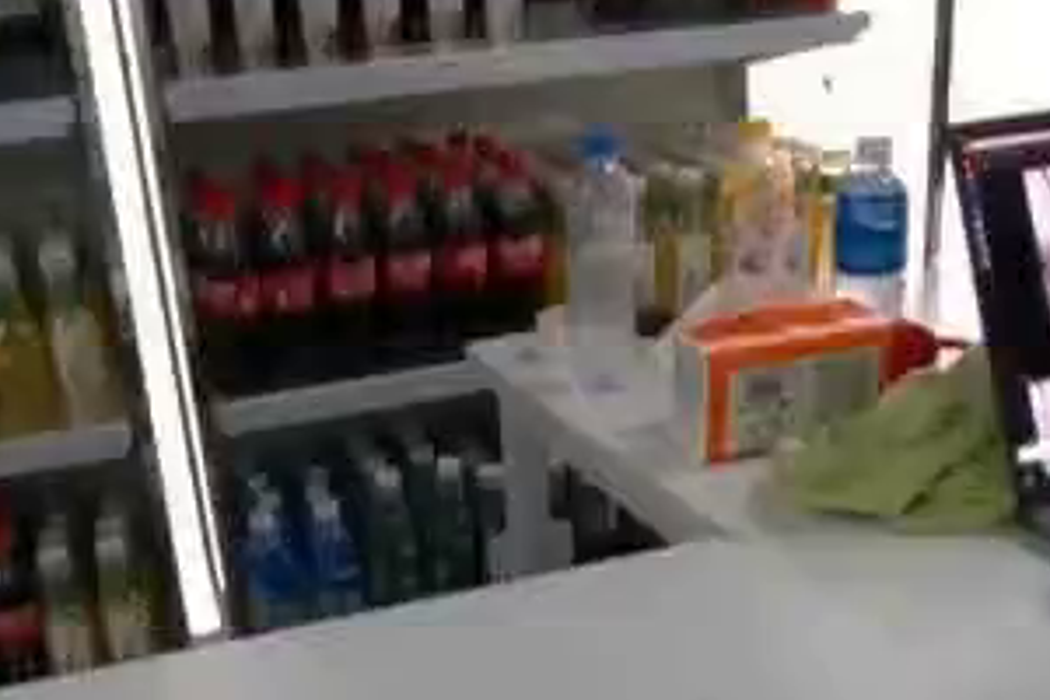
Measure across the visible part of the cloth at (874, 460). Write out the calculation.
Actual size ~ 14.0 cm
Opposite edges: (777, 480), (1003, 434)
Size in the image = sqrt((1003 - 777)**2 + (480 - 434)**2) = 231 px
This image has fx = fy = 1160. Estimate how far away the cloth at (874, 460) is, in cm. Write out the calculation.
Depth = focal length * actual size / size in the image = 1160 * 14.0 / 231 = 70.3 cm
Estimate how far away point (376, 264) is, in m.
1.39
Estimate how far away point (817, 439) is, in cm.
75.0
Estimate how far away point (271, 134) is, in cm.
157.7
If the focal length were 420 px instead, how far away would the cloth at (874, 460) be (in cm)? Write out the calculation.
Depth = focal length * actual size / size in the image = 420 * 14.0 / 231 = 25.5 cm
